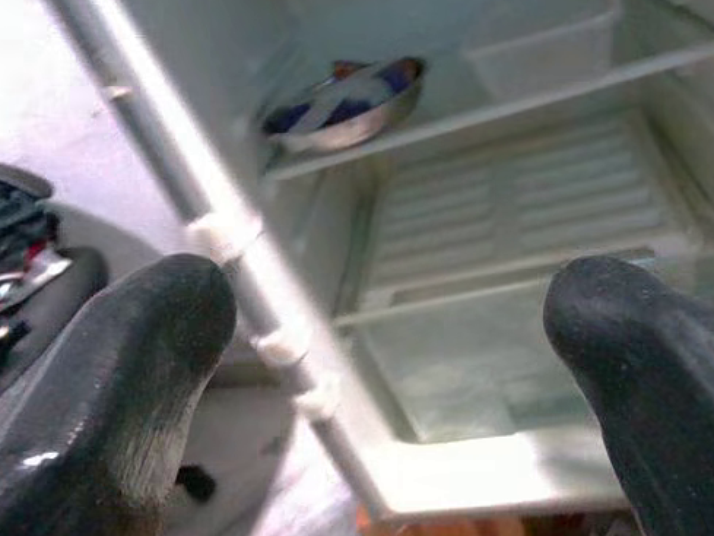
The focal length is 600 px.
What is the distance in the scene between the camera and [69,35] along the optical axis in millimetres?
379

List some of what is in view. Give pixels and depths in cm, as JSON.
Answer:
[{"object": "pale ribbed tray", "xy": [526, 199], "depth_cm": 64.4}, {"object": "metal bowl", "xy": [348, 104], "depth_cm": 53.3}]

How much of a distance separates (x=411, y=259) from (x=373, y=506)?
29.4cm

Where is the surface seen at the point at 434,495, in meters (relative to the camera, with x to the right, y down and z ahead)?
(0.090, 0.265, 0.700)

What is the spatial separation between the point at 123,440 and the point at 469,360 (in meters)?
0.609

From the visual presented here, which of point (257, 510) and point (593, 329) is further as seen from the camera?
point (257, 510)

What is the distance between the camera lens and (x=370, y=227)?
2.371ft

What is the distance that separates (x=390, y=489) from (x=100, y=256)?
684 mm

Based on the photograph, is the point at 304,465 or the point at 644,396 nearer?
the point at 644,396

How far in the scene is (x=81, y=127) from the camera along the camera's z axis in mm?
959

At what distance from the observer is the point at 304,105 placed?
1.821 feet

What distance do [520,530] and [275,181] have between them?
1.678 feet

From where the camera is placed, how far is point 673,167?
1.906 ft

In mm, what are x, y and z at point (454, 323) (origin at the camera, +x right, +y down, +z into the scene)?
(100, 57, 614)

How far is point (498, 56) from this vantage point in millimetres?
466

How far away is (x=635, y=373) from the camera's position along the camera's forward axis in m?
0.076

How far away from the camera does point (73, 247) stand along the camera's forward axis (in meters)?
1.094

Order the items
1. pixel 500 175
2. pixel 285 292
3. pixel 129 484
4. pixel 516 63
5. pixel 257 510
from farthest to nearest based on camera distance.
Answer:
pixel 257 510 > pixel 500 175 > pixel 285 292 > pixel 516 63 > pixel 129 484
